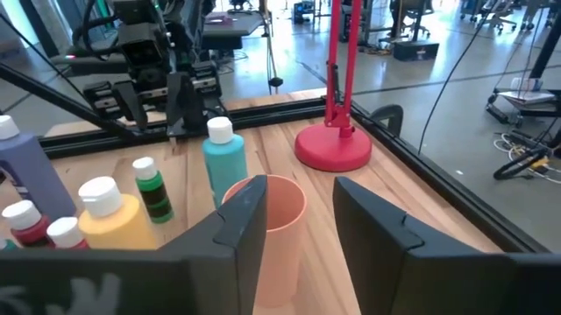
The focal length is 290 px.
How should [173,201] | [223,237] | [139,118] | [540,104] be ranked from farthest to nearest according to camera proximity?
[540,104], [173,201], [139,118], [223,237]

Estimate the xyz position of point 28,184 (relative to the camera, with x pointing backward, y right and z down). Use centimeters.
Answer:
(-38.1, -33.7, 3.4)

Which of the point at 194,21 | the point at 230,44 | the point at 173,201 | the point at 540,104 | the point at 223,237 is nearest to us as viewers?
the point at 223,237

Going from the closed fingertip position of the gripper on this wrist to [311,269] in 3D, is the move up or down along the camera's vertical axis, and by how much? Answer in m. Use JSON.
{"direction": "down", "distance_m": 0.116}

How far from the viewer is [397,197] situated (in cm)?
44.5

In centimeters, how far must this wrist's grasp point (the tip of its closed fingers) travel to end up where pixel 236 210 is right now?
4.0

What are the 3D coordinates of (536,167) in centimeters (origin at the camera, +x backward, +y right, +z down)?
(-178.8, 164.2, 5.6)

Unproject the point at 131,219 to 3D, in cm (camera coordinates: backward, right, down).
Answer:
(-24.0, -12.4, 5.1)

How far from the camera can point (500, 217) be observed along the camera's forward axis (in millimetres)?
386

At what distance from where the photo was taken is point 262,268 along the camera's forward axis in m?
0.26

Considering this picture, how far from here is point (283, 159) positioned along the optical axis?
54.8 centimetres

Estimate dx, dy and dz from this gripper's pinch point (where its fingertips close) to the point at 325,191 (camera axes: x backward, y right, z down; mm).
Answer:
(-355, 67, 34)

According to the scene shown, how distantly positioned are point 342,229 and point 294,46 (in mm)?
5087

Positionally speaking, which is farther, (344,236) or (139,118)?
(139,118)

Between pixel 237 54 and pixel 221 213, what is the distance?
4781 millimetres

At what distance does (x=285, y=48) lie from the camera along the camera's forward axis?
4772mm

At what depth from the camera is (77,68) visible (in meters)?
1.03

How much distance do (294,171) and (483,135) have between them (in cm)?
227.5

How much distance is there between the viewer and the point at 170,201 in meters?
0.46

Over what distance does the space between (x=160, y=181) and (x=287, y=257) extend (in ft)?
0.73

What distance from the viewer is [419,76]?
10.916 feet

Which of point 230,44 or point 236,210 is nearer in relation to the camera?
point 236,210

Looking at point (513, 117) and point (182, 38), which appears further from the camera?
point (513, 117)

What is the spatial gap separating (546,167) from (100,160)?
7.827 feet

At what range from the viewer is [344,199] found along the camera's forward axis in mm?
94

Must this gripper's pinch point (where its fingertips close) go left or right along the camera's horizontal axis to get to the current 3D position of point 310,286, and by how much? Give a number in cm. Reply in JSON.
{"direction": "right", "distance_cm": 2.7}

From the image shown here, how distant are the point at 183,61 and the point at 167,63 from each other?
0.12 metres
